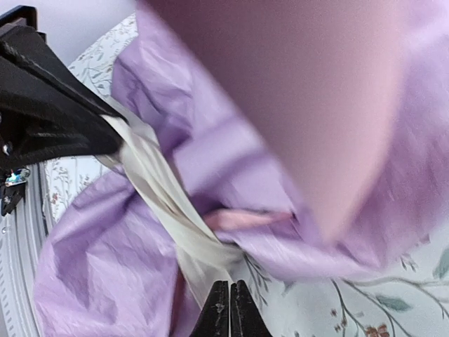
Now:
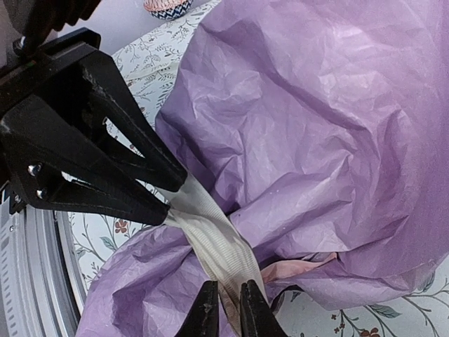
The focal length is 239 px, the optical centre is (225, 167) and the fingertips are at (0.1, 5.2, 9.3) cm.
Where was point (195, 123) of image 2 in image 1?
[141, 63]
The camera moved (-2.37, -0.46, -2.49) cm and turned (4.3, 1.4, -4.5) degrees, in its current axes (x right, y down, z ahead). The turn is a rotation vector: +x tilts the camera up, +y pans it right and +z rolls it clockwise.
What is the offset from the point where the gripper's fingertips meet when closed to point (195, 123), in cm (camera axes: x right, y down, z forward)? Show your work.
Match in image 1: (141, 63)
Lens distortion: too large to triangulate
Depth ≈ 13.3 cm
Right of the camera = (x − centre x) × depth ÷ focal length = (195 − 225) × 13.3 ÷ 239 = -1.7 cm
Down from the camera = (y − centre y) × depth ÷ focal length = (123 − 167) × 13.3 ÷ 239 = -2.4 cm
Offset = (right, down, depth) − fingertips = (-1.7, -2.4, 13.3) − (0.1, 5.2, 9.3) = (-1.8, -7.6, 4.0) cm
Between the fingers? no
